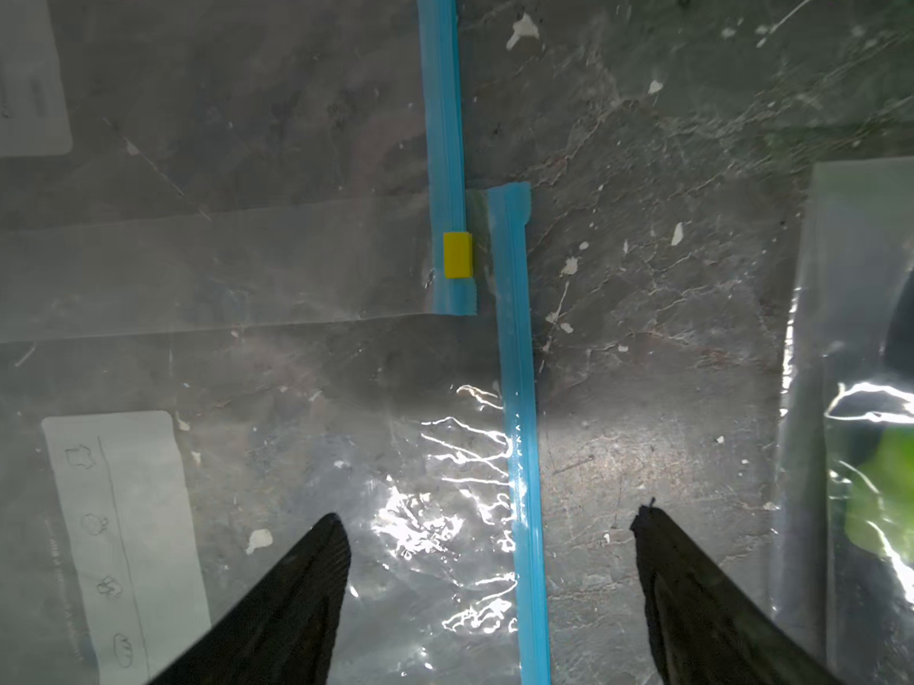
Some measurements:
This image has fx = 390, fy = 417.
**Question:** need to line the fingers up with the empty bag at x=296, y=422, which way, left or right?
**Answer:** left

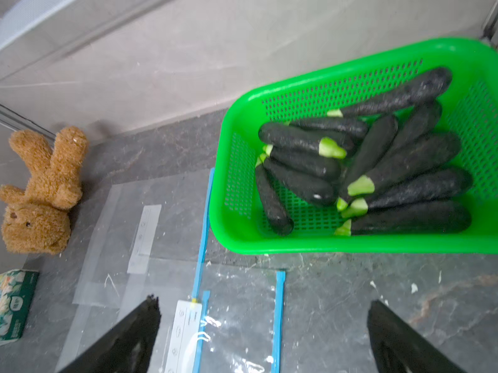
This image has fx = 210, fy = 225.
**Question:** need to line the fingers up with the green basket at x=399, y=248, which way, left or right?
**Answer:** right

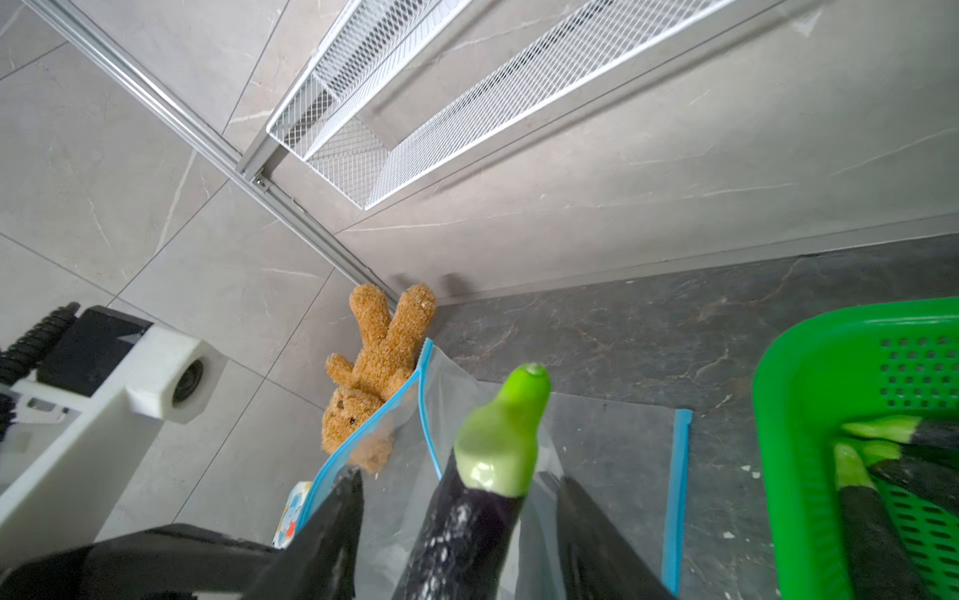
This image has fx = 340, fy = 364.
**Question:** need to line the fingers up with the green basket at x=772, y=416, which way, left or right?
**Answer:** right

